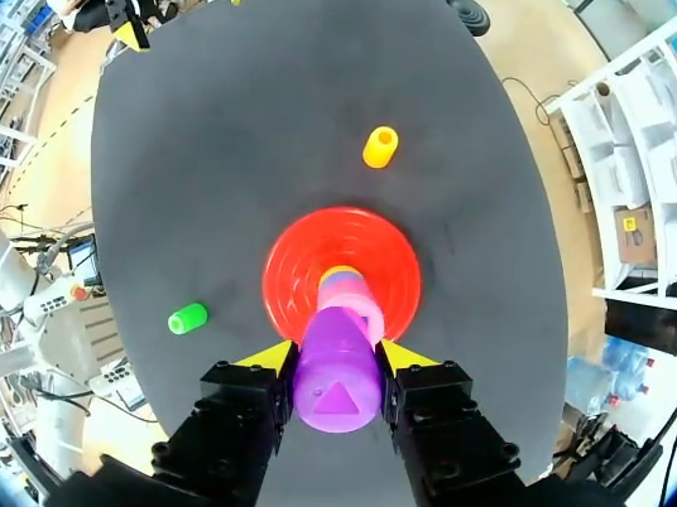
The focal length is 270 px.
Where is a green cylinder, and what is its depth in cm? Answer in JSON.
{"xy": [187, 319], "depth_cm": 24.7}
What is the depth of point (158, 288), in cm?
28.8
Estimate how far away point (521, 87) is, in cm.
102.4
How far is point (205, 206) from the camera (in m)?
0.29
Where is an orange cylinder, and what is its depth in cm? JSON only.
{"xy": [380, 145], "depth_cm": 24.3}
